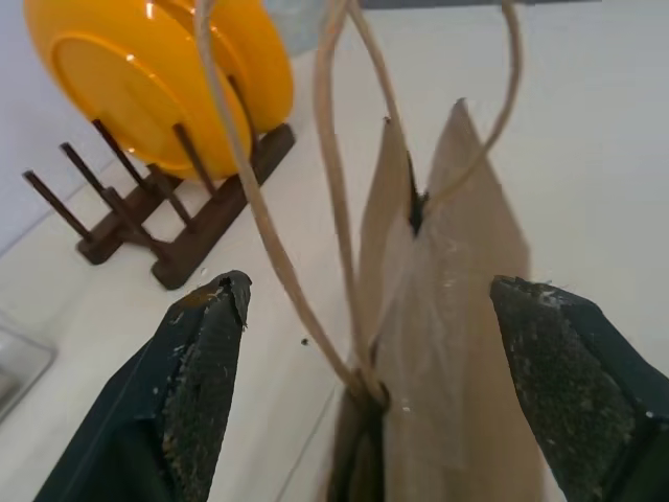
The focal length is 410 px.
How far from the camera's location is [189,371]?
2.64 inches

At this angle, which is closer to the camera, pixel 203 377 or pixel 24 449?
pixel 203 377

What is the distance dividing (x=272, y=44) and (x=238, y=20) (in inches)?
1.18

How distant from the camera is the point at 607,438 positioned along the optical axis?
6.3 centimetres

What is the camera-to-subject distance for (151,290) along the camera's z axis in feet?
1.11

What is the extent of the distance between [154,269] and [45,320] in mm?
111

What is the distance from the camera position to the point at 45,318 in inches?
13.56

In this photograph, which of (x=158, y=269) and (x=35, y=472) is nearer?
(x=35, y=472)

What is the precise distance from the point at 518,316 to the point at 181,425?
6.9cm

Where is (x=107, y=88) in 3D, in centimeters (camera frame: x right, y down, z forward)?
(-17.2, -12.6, 30.9)

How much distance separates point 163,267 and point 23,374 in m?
0.12

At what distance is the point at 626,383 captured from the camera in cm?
6.1

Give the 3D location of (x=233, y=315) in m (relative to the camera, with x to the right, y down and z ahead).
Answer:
(-0.022, 0.014, 0.092)

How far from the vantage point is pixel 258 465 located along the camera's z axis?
0.23 metres

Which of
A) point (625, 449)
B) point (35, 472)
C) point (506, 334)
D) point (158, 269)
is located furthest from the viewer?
point (158, 269)

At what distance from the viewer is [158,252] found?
316 millimetres

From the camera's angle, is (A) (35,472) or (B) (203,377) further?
(A) (35,472)

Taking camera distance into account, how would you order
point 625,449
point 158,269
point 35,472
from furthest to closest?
point 158,269, point 35,472, point 625,449

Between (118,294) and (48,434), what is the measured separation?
114 millimetres

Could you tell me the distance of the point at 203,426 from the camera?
71 millimetres

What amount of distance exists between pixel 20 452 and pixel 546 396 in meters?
0.32

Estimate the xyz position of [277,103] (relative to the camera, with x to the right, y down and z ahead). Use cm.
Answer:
(-5.1, -13.4, 36.6)

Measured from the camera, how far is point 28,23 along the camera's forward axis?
289 millimetres
